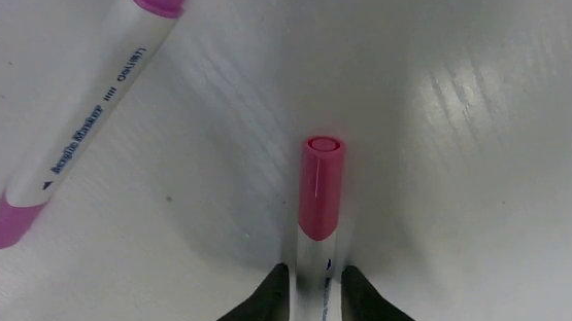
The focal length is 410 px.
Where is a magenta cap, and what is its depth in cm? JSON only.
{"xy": [323, 152], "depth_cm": 11.2}
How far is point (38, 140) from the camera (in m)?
0.120
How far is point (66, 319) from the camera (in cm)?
18.2
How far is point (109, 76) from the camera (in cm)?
10.4
